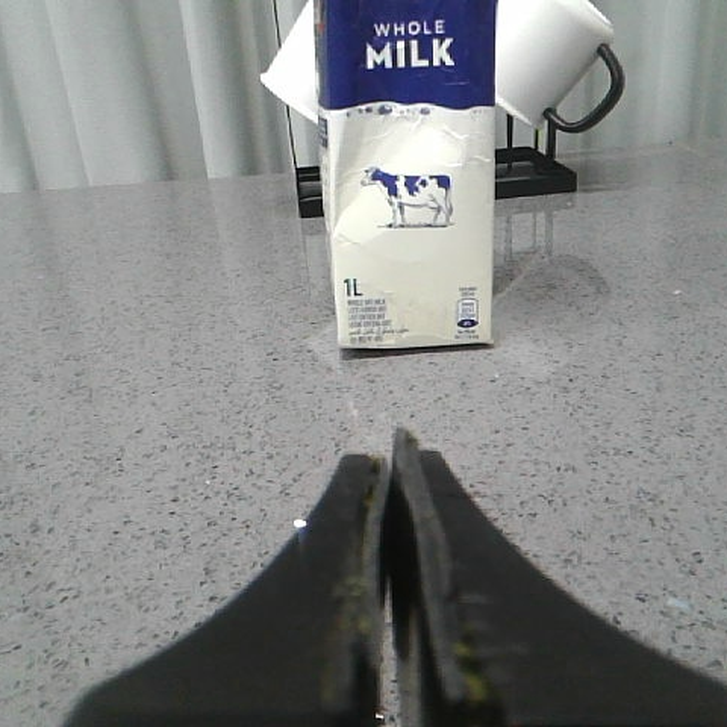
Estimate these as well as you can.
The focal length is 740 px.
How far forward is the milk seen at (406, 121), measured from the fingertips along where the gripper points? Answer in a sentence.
The along-axis distance from the fingertips to the milk seen at (406, 121) works out to 8.8 inches.
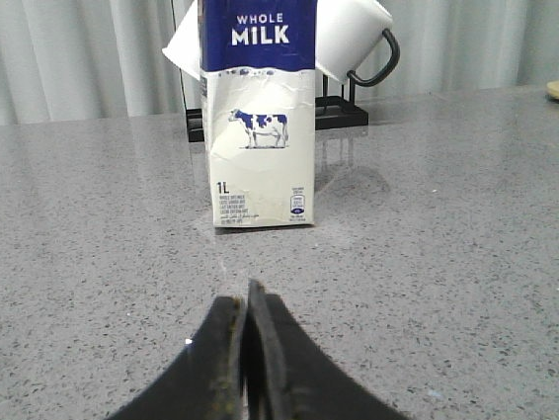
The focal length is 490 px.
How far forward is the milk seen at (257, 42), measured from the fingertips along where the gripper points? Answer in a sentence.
The along-axis distance from the fingertips to the milk seen at (257, 42) works out to 8.7 inches.
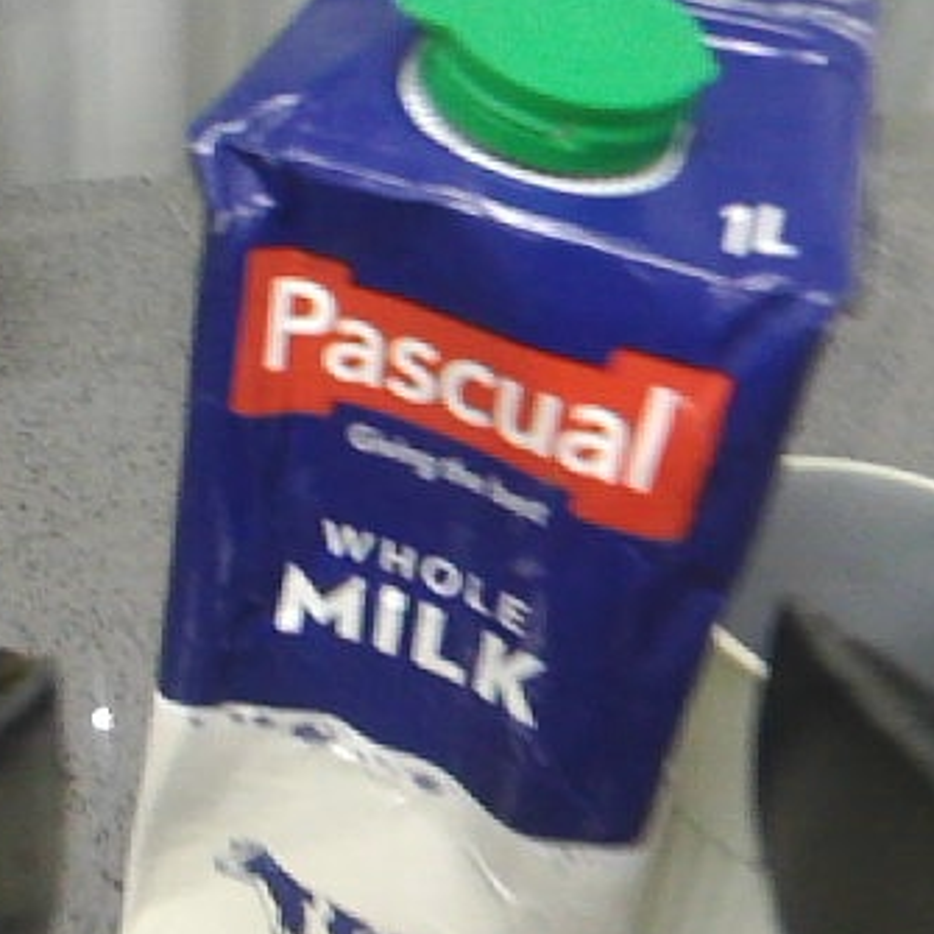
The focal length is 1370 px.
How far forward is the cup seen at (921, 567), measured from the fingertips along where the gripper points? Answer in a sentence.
The along-axis distance from the fingertips to the cup seen at (921, 567) works out to 6.3 inches.
